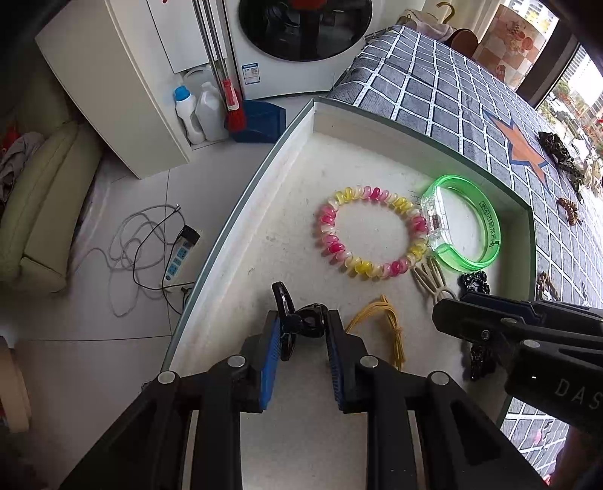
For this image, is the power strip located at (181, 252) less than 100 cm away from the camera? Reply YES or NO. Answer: YES
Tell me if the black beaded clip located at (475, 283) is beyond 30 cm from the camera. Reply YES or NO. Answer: NO
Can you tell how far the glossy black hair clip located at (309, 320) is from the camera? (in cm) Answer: The depth is 11.9 cm.
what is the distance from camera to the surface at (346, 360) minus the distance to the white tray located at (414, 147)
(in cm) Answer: Depth difference is -6.9 cm.
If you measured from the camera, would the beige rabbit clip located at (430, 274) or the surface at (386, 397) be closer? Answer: The surface at (386, 397) is the nearer one.
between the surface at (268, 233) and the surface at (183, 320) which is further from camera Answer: It would be the surface at (268, 233).
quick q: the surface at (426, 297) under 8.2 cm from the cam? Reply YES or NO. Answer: NO
